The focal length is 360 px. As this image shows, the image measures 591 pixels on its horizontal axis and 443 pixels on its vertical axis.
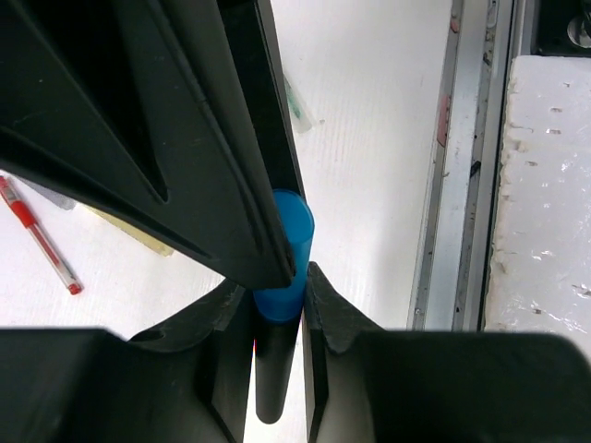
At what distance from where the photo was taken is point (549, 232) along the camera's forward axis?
0.861ft

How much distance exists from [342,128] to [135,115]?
254 millimetres

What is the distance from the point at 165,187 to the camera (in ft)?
0.251

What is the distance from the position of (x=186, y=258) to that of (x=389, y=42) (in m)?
0.254

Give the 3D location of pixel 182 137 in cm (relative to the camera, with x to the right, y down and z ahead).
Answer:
(-2.1, -1.7, 6.8)

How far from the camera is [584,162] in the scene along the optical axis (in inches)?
10.41

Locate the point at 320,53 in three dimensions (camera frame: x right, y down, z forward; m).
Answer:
(0.026, -0.153, 0.315)

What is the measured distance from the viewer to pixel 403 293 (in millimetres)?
277

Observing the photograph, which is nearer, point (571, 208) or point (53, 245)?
point (571, 208)

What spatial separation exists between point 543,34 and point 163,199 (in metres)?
0.337

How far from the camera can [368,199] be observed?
0.291 metres

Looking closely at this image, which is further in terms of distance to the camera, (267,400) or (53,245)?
(53,245)

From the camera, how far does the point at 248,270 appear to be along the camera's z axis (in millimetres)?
89

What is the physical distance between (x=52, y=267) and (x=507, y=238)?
0.391 m

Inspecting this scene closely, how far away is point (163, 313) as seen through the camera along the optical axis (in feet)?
1.010

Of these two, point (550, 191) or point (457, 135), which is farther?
point (457, 135)

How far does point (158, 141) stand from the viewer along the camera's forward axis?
70 mm

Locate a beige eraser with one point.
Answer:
[129,229]
